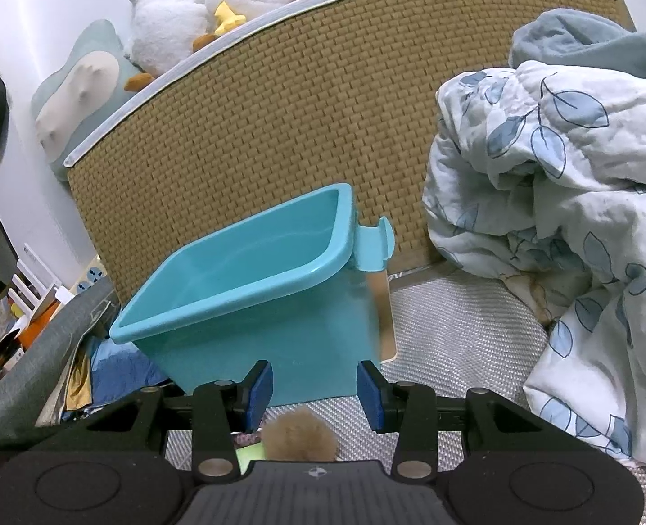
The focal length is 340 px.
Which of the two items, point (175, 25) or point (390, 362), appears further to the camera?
point (175, 25)

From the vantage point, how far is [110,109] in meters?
0.52

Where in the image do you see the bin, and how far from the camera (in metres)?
[245, 287], 0.238 metres

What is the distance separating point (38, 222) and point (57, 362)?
0.41 m

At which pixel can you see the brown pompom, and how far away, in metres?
[299, 436], 0.231 metres

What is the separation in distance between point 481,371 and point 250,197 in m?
0.41

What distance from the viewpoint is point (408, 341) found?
346 mm

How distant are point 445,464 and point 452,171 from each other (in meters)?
0.29

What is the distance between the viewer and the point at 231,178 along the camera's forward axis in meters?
0.50

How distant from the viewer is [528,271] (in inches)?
11.38

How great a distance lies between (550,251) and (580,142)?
11.9 cm

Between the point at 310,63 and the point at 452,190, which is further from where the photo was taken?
the point at 310,63

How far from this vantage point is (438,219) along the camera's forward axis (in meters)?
0.38

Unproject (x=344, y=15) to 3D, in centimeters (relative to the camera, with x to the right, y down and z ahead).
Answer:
(3.4, -36.4, 39.5)

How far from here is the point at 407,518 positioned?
1.55 inches

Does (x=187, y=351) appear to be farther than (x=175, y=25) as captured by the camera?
No

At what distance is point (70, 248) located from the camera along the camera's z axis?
0.62 metres

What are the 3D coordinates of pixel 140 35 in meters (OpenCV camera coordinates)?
(-0.342, -0.449, 0.466)

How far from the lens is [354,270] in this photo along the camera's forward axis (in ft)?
0.88

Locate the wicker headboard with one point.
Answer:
(268, 120)
